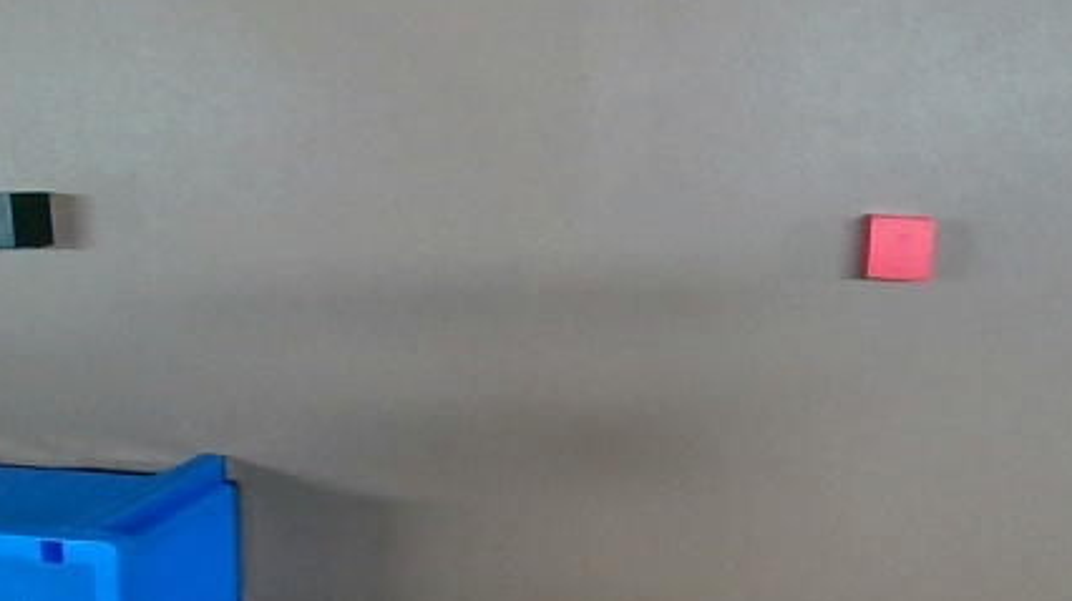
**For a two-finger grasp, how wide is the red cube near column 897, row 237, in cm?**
Just about 3.8 centimeters.

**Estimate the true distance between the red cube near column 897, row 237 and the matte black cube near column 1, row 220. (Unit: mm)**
Just about 548 millimeters.

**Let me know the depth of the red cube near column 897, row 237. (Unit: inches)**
It's 22.1 inches away.

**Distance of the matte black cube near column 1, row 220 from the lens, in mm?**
599 millimeters, roughly.

